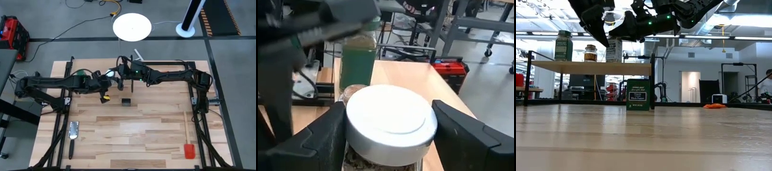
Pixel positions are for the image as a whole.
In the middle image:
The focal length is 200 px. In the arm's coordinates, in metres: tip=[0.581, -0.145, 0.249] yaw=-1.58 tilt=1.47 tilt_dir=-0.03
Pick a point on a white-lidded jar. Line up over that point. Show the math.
White-lidded jar: pixel (390, 126)
Where the gripper would land: (390, 109)
Offset right in the image ~ -0.004 m
Offset up in the image ~ -0.023 m
Image right, in the arm's axes = (cos(yaw), sin(yaw)) = (cos(-1.58), sin(-1.58)) = (-0.009, -1.000)
Image up, in the arm's axes = (-sin(yaw), cos(yaw)) = (1.000, -0.009)
Move = offset right * image right + offset up * image up = -0.004 * (-0.009, -1.000) + (-0.023) * (1.000, -0.009) = (-0.023, 0.004) m
Target = tip + move = (0.581, -0.145) + (-0.023, 0.004) = (0.558, -0.141) m
Length of the move = sqrt((-0.023)**2 + 0.004**2) = 0.023 m
Lined up to begin with (within 0.02 m)? 0.023 >= 0.02, so no
